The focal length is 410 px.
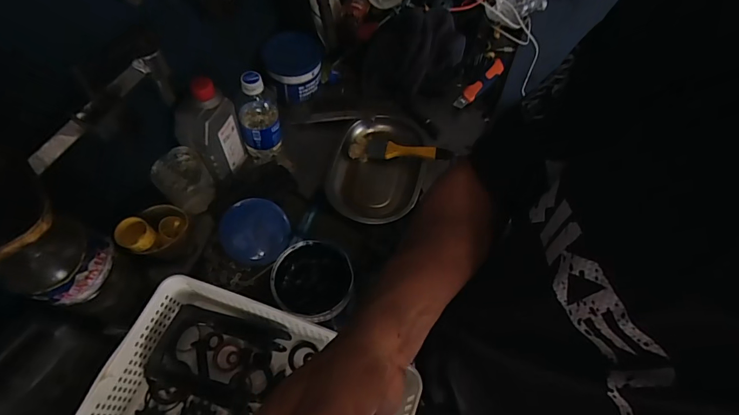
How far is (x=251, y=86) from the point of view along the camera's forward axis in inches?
22.80

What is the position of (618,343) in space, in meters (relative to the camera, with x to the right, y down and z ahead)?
(0.146, 0.080, 0.240)

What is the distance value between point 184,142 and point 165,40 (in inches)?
5.87

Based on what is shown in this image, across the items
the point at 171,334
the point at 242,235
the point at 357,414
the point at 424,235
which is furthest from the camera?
the point at 242,235

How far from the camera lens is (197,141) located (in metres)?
0.57

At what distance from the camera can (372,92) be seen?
77.6 centimetres

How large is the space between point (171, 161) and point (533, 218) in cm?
50.8

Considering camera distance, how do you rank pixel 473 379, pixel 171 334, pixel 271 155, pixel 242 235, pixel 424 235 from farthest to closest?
pixel 271 155, pixel 242 235, pixel 171 334, pixel 473 379, pixel 424 235

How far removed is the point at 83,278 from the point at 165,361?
144 millimetres

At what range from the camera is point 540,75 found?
1.13 meters

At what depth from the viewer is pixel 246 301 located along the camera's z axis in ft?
1.61

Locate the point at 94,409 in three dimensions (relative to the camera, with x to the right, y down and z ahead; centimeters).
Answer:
(-29.8, 21.8, 44.3)

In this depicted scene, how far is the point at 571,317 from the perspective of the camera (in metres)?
0.26

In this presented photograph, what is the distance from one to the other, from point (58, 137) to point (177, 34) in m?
0.19

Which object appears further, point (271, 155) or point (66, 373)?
point (271, 155)

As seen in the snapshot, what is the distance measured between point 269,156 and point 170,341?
335mm

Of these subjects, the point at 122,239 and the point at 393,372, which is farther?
the point at 122,239

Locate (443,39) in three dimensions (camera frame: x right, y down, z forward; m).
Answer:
(0.141, -0.320, 0.774)

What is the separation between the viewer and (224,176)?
640 mm

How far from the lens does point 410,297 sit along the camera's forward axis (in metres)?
0.30

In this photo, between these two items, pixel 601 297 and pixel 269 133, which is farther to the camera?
pixel 269 133

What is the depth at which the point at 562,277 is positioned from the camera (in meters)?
0.26

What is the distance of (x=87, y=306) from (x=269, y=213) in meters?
0.26
